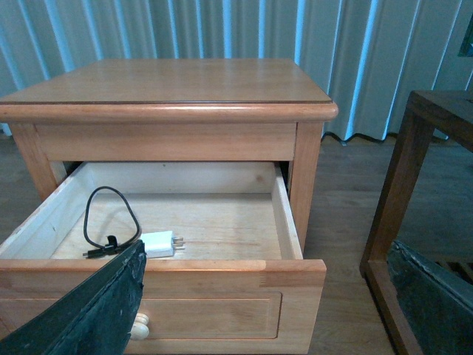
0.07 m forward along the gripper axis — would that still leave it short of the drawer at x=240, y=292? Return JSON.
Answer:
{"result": true}
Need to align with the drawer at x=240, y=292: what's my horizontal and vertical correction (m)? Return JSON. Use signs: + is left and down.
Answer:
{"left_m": 0.005, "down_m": 0.167}
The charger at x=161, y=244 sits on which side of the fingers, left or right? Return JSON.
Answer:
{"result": "left"}
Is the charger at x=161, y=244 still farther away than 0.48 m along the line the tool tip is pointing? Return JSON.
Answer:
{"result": false}
